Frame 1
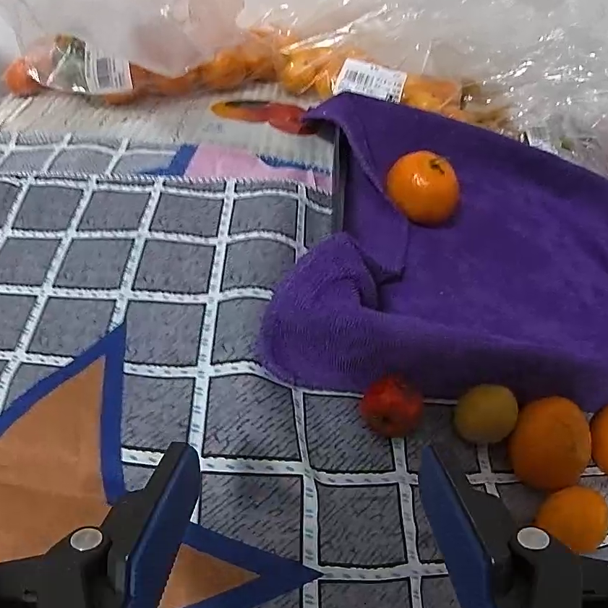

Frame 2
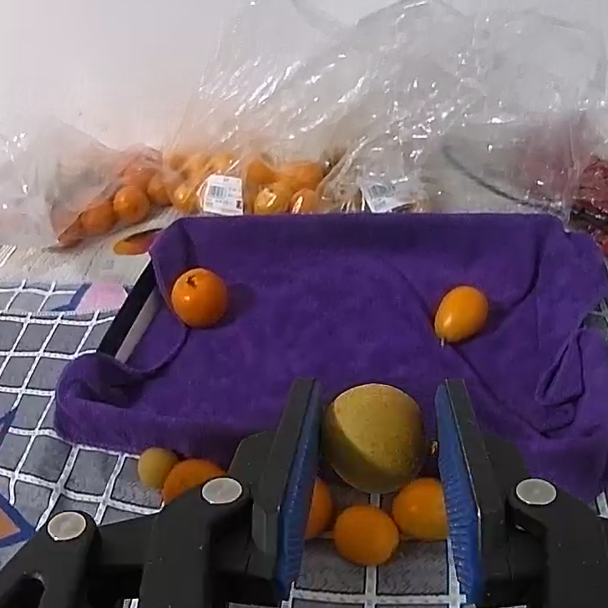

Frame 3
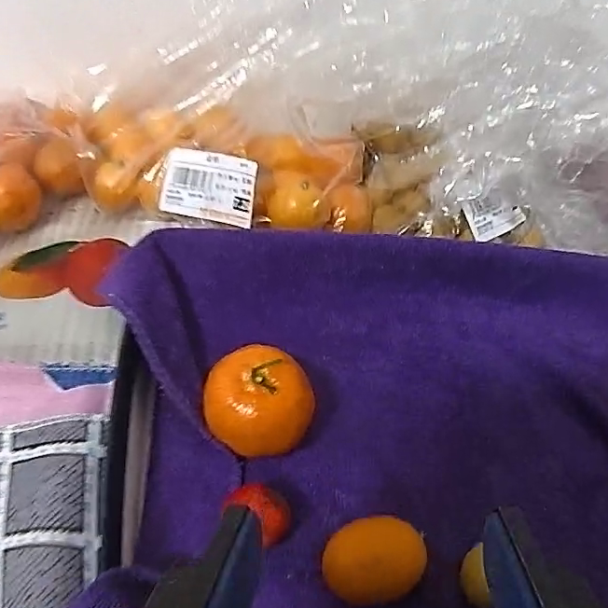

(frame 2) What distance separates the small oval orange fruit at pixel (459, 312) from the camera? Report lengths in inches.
13.0 in
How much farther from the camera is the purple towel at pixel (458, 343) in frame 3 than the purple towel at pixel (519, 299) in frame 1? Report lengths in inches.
1.9 in
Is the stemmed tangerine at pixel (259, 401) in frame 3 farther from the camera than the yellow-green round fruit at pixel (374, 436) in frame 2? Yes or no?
yes
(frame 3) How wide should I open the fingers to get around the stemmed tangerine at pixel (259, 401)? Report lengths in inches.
1.7 in
